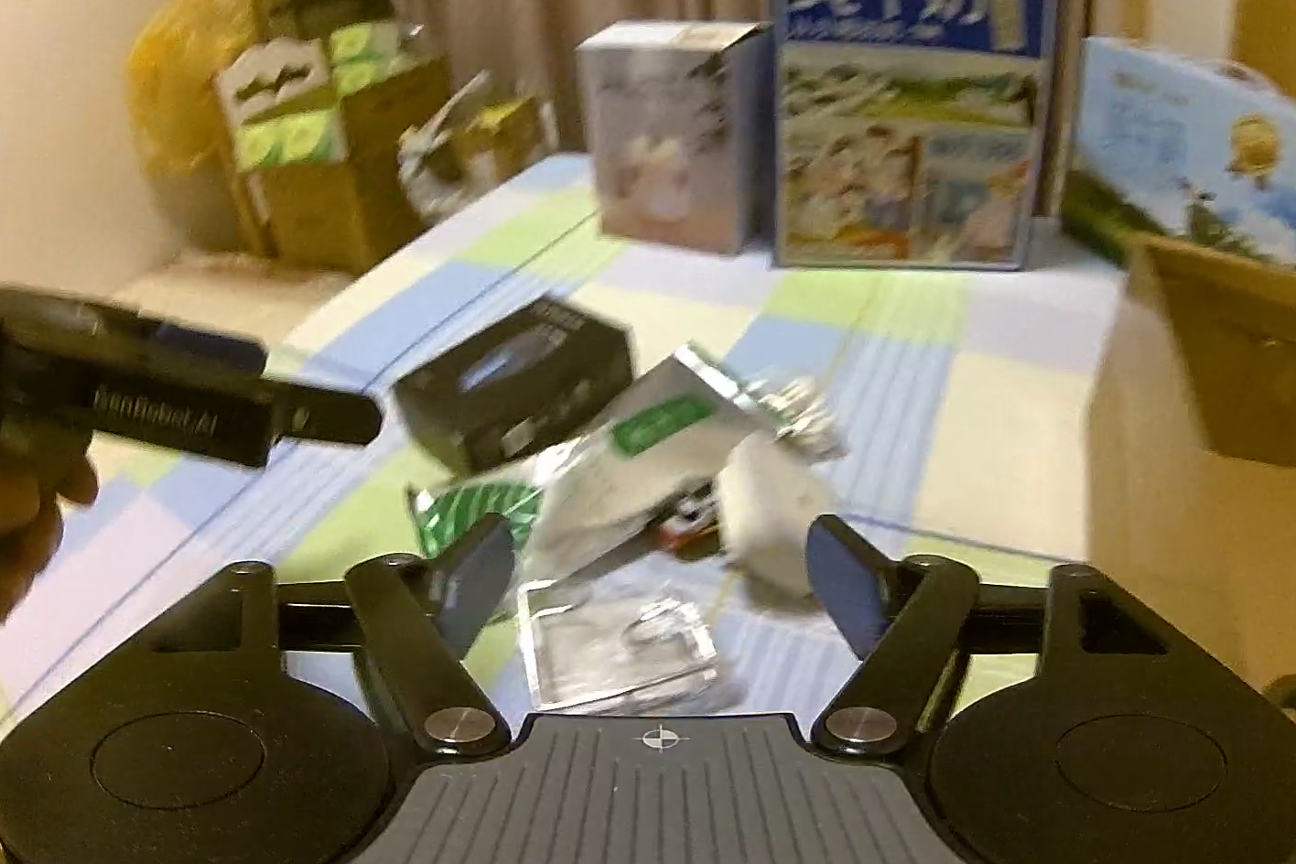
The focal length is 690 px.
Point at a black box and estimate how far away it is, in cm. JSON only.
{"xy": [515, 388], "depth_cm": 36.8}
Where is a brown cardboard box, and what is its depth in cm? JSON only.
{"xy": [1243, 401], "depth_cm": 30.2}
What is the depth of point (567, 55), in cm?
163.6
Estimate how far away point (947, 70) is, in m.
0.442
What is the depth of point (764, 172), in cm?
56.9
